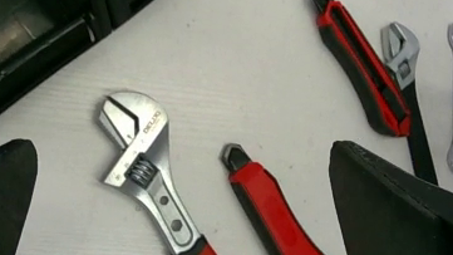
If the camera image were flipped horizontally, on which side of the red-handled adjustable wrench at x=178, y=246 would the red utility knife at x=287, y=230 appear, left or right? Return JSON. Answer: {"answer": "left"}
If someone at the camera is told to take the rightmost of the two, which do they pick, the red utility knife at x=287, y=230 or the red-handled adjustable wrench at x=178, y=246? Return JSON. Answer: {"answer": "the red utility knife"}
